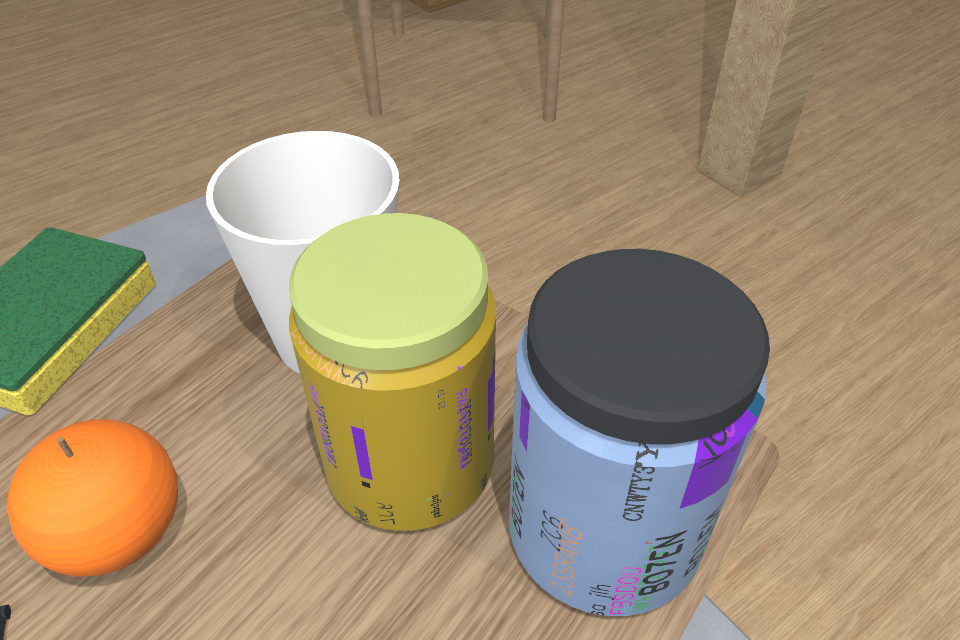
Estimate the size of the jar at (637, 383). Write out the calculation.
True size ≈ 14.3 cm
Edge pixels: (564, 602), (680, 256)
Size in pixels = √((680 − 564)² + (602 − 256)²) = 365 px
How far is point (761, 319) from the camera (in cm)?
25.9
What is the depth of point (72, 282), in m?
0.424
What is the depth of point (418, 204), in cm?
152.9
